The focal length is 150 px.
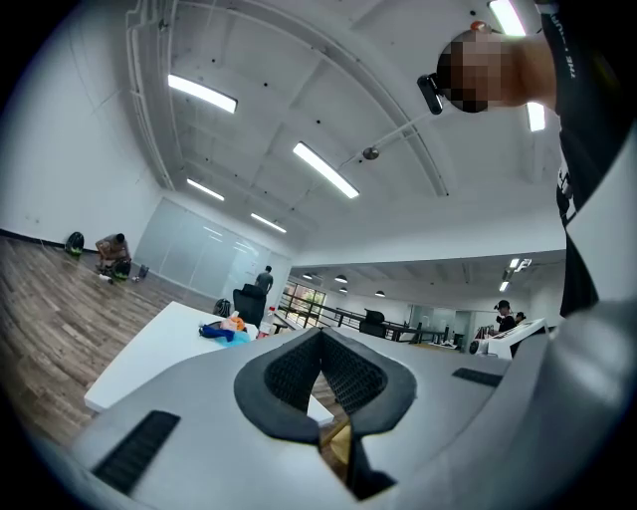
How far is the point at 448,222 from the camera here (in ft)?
6.72

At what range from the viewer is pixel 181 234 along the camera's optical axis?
392.4 centimetres

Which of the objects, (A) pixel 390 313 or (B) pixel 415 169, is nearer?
(B) pixel 415 169

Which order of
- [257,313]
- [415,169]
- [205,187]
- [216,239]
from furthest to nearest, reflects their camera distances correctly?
[216,239], [205,187], [415,169], [257,313]

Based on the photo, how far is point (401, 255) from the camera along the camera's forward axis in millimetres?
2591

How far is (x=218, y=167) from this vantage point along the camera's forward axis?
12.544 feet

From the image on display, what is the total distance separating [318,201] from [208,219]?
3870 mm

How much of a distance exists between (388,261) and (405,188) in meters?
1.56

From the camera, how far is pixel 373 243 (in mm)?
3248

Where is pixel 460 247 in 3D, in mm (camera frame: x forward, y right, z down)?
(1788, 2124, -103)

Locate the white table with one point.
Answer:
(149, 359)

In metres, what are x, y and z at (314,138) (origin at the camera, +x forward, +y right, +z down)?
(2.430, -0.114, -2.182)

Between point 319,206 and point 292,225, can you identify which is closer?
point 319,206

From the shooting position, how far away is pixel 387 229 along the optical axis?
3069mm

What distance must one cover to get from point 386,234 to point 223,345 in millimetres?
3220

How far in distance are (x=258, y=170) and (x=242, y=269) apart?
3.34 meters

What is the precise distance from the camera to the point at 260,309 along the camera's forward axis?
6.583 feet

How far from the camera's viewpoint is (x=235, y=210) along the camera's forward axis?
16.730 feet
